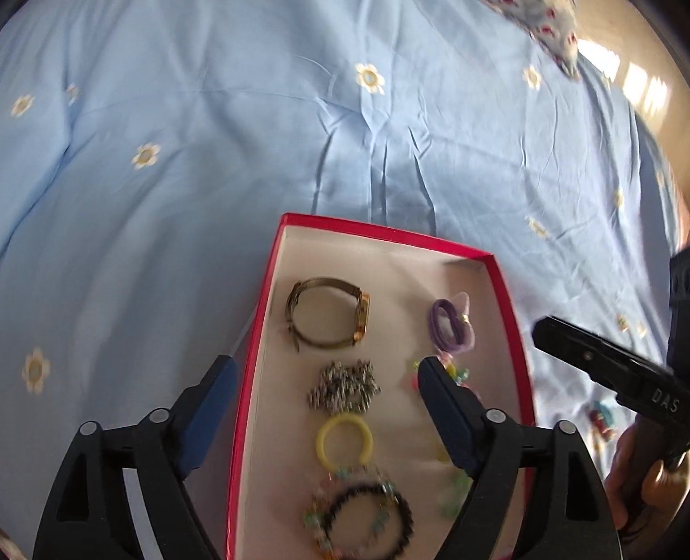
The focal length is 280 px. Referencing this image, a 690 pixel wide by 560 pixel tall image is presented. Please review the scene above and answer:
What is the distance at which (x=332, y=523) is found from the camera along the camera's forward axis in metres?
0.117

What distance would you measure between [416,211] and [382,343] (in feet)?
0.570

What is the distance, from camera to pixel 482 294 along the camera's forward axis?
0.250 meters

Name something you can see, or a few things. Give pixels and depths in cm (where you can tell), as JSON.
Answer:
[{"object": "red-rimmed box", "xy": [385, 232], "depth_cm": 23.8}, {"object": "yellow ring", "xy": [344, 442]}, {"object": "silver chain", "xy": [344, 388]}, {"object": "gold watch", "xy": [329, 317], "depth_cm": 20.3}, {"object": "small coloured trinket", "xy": [603, 411]}, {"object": "purple hair tie", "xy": [447, 323]}]

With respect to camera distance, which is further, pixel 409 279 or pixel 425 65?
pixel 425 65

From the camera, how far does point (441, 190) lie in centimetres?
33.6

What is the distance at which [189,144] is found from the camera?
0.991ft

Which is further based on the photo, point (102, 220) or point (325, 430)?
point (102, 220)

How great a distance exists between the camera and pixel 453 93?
327mm

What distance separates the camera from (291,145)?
32.0 centimetres

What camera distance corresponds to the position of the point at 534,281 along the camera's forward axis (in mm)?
272

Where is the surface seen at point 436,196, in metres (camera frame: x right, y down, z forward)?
(0.116, -0.105, 0.325)

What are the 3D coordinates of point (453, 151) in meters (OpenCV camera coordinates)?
(0.162, -0.190, 0.355)

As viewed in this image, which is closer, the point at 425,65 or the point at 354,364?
the point at 354,364

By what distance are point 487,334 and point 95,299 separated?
14.22 inches

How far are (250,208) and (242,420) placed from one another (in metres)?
0.218

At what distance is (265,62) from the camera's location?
0.892 feet

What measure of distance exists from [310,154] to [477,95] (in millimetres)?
288
